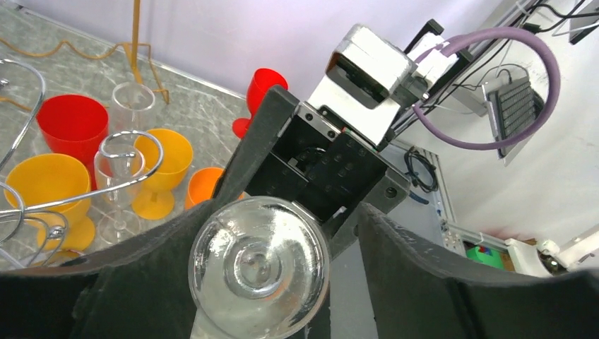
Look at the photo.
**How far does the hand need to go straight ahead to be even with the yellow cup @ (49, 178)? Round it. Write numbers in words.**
sixteen centimetres

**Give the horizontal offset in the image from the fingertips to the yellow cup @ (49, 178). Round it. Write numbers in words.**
left thirty-three centimetres

